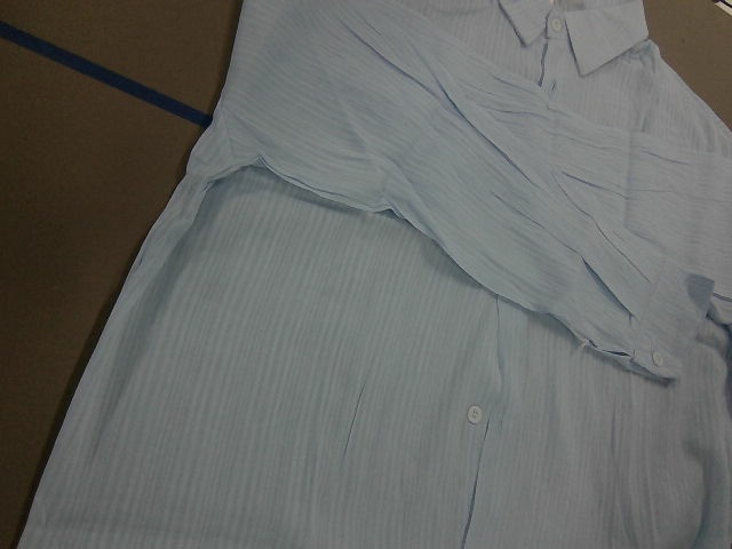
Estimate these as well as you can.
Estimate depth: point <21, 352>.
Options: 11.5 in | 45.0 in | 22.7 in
11.5 in
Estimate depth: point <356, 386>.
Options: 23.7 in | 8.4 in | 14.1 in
14.1 in
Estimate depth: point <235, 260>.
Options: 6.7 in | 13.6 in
13.6 in
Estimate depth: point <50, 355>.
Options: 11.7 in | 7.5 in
11.7 in
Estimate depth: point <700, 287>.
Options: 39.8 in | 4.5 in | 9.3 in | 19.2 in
19.2 in
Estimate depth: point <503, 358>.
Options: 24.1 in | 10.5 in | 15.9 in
15.9 in
